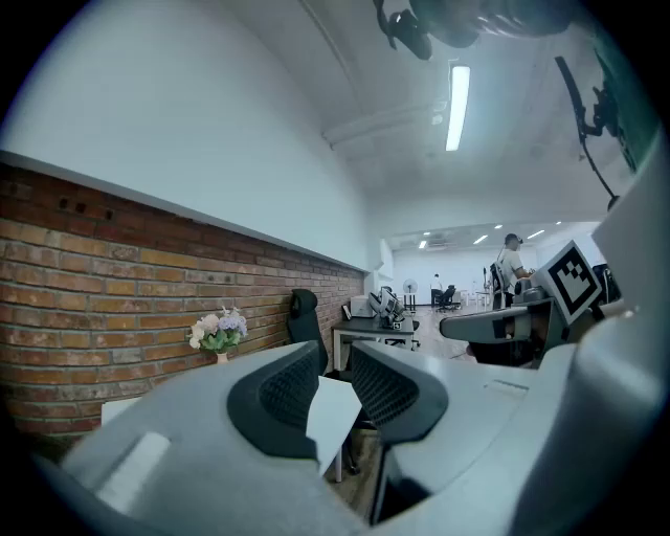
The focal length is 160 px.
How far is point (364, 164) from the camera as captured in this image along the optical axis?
89.76 inches

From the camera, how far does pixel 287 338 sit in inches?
39.24

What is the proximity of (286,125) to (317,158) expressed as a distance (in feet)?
1.512

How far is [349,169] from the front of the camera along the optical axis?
225.4cm

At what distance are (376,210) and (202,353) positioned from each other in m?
3.220

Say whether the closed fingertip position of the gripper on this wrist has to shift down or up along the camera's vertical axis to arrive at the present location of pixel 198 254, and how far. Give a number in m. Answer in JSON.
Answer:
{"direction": "up", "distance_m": 0.097}

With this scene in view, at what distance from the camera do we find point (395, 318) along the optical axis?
1433mm

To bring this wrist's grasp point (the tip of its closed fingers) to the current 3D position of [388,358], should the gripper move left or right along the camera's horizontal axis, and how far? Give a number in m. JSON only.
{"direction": "right", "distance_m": 0.021}

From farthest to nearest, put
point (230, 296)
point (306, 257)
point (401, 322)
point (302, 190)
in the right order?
point (401, 322)
point (306, 257)
point (302, 190)
point (230, 296)

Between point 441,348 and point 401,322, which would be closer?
point 401,322

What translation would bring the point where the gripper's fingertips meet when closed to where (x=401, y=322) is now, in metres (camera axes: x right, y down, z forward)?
(0.704, 0.552, 1.412)

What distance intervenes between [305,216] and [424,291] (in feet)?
17.506

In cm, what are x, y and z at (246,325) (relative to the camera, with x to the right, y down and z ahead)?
(-45.2, 31.3, 73.4)

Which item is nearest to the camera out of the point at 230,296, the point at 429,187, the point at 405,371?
the point at 405,371

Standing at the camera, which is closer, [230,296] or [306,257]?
[230,296]

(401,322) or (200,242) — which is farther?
(401,322)

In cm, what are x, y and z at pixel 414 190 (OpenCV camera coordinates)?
(155.1, -145.0, 267.8)

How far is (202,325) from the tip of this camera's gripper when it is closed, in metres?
0.646

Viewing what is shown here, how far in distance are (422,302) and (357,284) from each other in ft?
12.431

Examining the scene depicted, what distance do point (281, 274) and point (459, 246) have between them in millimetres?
6222

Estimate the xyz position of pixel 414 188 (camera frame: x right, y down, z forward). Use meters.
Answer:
(1.554, -1.474, 2.679)

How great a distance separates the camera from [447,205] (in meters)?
2.397

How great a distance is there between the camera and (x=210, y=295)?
0.587m

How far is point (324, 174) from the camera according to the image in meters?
1.413

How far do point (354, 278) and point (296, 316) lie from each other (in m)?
1.621

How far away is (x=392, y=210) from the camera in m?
2.861

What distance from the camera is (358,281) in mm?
2602
